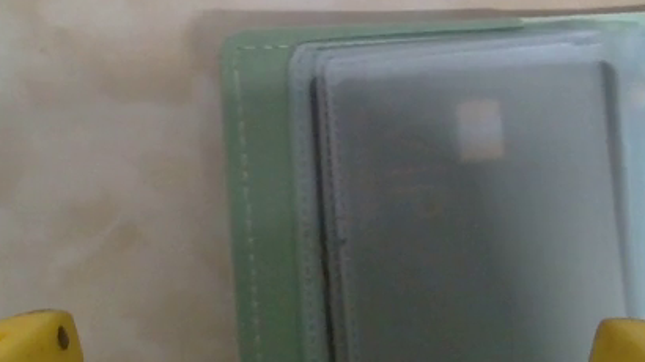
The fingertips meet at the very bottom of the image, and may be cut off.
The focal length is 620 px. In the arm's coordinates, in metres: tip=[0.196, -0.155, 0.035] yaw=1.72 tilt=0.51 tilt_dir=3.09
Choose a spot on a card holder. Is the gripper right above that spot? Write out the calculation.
Card holder: pixel (258, 255)
Where the gripper would land: (321, 305)
Gap right in the picture: about -0.013 m
Gap up in the picture: about 0.010 m
Picture right, in the arm's axes = (cos(yaw), sin(yaw)) = (cos(1.72), sin(1.72)) = (-0.149, 0.989)
Picture up, in the arm's axes = (-sin(yaw), cos(yaw)) = (-0.989, -0.149)
Move = gap right * picture right + gap up * picture up = -0.013 * (-0.149, 0.989) + 0.010 * (-0.989, -0.149) = (-0.008, -0.014) m
Target = tip + move = (0.196, -0.155) + (-0.008, -0.014) = (0.188, -0.169) m
Length of the move = sqrt((-0.008)^2 + (-0.014)^2) = 0.016 m
Lined up (within 0.02 m)? 0.016 < 0.02, so yes
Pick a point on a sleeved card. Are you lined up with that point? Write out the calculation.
Sleeved card: pixel (468, 273)
Where the gripper would land: (321, 305)
Gap right in the picture: about 0.028 m
Gap up in the picture: about 0.007 m
Picture right, in the arm's axes = (cos(yaw), sin(yaw)) = (cos(1.72), sin(1.72)) = (-0.149, 0.989)
Picture up, in the arm's axes = (-sin(yaw), cos(yaw)) = (-0.989, -0.149)
Move = gap right * picture right + gap up * picture up = 0.028 * (-0.149, 0.989) + 0.007 * (-0.989, -0.149) = (-0.011, 0.027) m
Target = tip + move = (0.196, -0.155) + (-0.011, 0.027) = (0.185, -0.128) m
Length of the move = sqrt((-0.011)^2 + 0.027^2) = 0.029 m
Lined up (within 0.02 m)? 0.029 >= 0.02, so no
